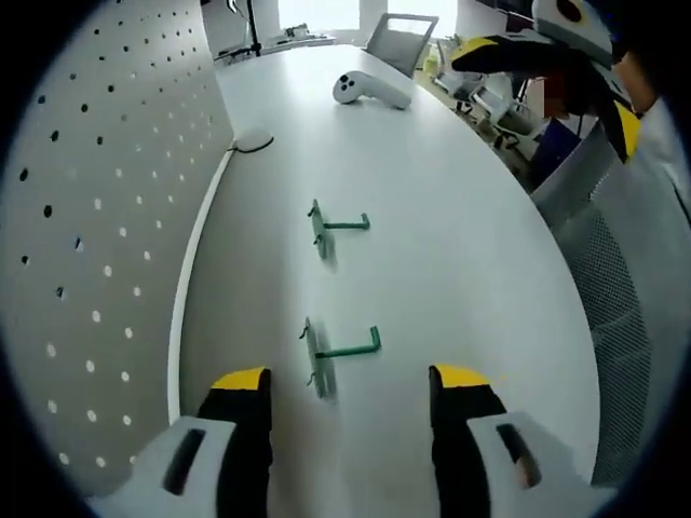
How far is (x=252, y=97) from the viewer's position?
0.372m

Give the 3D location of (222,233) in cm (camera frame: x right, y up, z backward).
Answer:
(-10.7, 2.6, -17.4)

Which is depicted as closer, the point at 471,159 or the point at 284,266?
the point at 284,266

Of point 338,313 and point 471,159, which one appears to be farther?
point 471,159

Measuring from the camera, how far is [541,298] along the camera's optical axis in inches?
5.47

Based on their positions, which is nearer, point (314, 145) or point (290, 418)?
point (290, 418)

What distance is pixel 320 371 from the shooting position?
0.399ft

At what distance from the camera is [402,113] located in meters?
0.290

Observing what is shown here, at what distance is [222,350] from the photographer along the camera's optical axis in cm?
12.6

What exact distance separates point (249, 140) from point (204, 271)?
196mm

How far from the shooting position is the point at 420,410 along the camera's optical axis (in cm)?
10.8

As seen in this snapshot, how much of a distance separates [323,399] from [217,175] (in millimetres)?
238

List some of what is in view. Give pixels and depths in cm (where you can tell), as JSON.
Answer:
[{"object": "white cable", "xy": [189, 259]}, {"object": "white table", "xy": [454, 248], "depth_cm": 16.4}, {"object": "white controller", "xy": [370, 90], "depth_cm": 28.3}, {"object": "pegboard", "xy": [97, 217]}]

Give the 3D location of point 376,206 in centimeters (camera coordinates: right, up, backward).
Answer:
(2.3, 4.7, -18.5)

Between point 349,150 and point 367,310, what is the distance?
7.01 inches

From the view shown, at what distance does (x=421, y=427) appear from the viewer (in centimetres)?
10.2

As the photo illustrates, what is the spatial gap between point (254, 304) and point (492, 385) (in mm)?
168

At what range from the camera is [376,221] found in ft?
0.580
